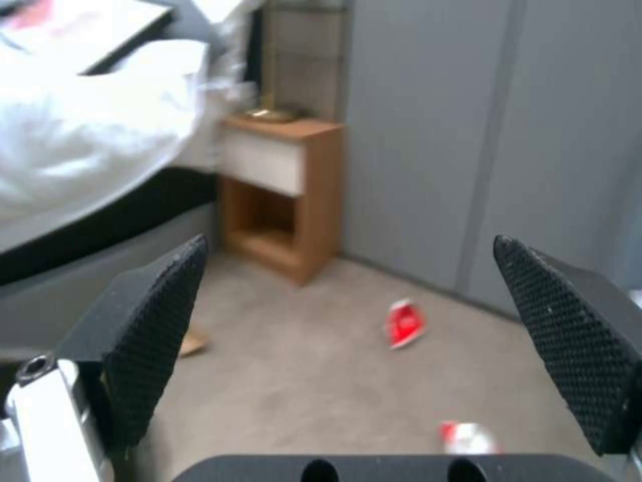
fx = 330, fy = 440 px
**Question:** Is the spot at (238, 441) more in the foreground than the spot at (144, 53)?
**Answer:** yes

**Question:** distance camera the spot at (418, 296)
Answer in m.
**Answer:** It's roughly 1.332m from the lens.

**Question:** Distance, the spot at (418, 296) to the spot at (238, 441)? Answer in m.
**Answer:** Looks like 0.839m.

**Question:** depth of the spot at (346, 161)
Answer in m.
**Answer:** About 1.394m.

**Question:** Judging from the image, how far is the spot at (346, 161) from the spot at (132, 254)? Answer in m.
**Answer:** I'd say 0.843m.

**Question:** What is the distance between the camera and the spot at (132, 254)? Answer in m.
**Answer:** Its depth is about 1.013m.

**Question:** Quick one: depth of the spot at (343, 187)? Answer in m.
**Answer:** Looks like 1.435m.

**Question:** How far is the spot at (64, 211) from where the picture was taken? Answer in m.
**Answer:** I'd say 0.815m.

